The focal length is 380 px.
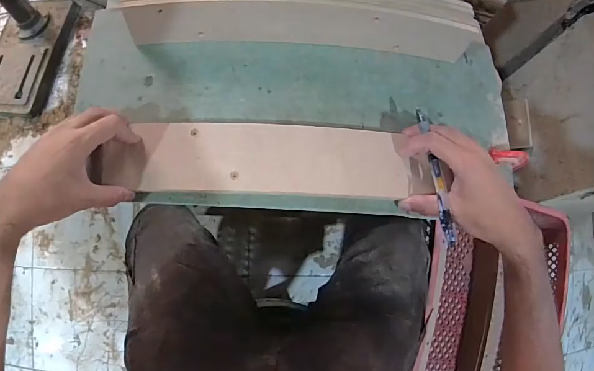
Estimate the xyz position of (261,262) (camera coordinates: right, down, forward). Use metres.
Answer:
(-0.087, 0.193, 0.946)

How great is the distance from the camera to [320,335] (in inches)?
17.93

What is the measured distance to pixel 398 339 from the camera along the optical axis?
0.483 metres

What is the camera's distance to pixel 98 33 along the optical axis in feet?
1.230

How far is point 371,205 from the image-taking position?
1.246 ft

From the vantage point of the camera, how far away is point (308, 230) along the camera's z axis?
978mm

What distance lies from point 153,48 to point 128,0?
2.75 inches

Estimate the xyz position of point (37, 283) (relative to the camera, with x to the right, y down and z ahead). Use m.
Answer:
(-0.690, 0.255, 0.828)

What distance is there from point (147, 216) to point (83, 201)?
32.9 cm

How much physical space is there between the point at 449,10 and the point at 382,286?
1.225ft

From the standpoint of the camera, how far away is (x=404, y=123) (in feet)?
1.345

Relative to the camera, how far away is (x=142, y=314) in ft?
1.498

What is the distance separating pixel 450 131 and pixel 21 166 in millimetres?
386

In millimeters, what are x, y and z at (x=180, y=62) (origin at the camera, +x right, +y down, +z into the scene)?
(-116, -133, 379)

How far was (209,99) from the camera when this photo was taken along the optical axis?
0.376 m

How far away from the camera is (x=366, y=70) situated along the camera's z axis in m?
0.413

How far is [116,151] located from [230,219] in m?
0.618

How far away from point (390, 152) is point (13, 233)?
348 mm
